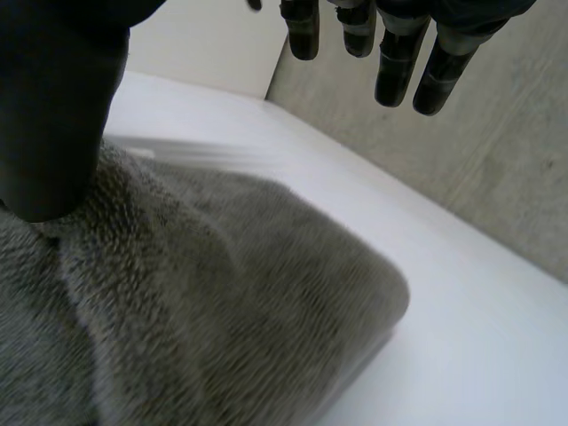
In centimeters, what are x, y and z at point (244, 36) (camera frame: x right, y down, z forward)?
(-8.6, -41.1, 82.4)

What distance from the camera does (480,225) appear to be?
63.2 cm

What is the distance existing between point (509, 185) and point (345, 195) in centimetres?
30.8

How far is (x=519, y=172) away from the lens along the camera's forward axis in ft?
1.924

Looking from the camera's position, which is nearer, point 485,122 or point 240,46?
point 485,122

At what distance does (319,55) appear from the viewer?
33.74 inches

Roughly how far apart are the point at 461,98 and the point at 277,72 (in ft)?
1.634

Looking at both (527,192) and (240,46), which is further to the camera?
(240,46)

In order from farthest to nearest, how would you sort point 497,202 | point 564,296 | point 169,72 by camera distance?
1. point 169,72
2. point 497,202
3. point 564,296

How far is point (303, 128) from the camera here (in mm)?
836

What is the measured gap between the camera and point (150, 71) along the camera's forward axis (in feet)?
2.369

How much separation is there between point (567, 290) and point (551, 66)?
1.157 feet

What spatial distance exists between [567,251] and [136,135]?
66.2cm

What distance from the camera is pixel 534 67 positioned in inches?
22.15

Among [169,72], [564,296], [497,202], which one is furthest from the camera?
[169,72]

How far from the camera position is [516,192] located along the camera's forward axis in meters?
0.591

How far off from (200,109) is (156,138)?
0.212 m

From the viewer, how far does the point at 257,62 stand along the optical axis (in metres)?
0.892

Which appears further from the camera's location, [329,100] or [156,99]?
[329,100]

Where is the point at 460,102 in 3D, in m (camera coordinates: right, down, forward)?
(0.332, -0.200, 0.643)

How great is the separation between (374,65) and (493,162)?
0.321m

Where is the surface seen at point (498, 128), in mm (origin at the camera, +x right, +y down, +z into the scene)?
(379, -143, 604)

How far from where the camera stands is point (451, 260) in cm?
47.0
